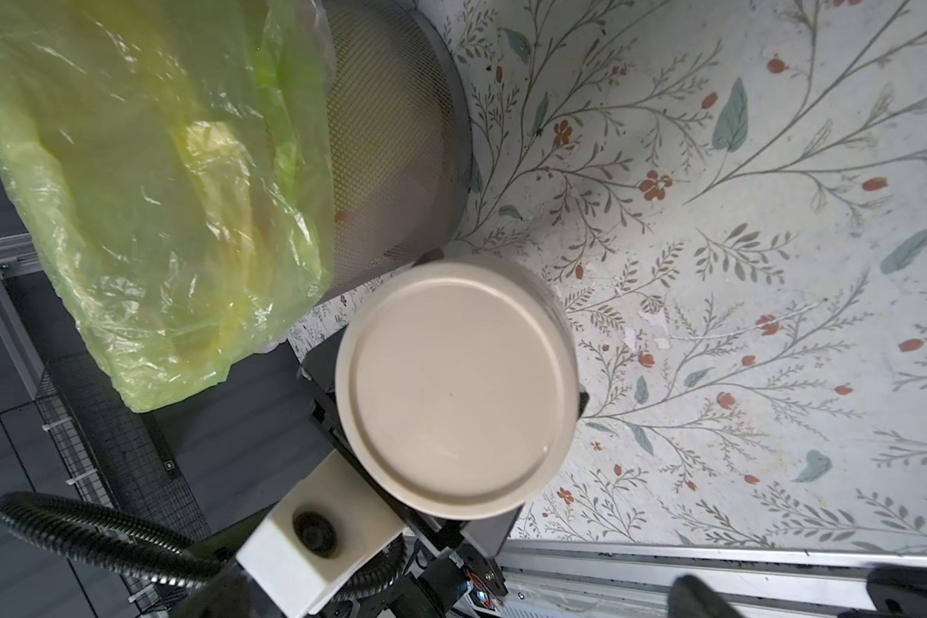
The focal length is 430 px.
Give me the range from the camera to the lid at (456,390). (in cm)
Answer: 13.5 cm
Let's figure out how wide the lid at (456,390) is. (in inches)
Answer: 3.1 in
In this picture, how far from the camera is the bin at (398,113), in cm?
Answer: 31.2 cm
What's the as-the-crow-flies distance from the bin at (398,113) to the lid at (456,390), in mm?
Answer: 253 mm
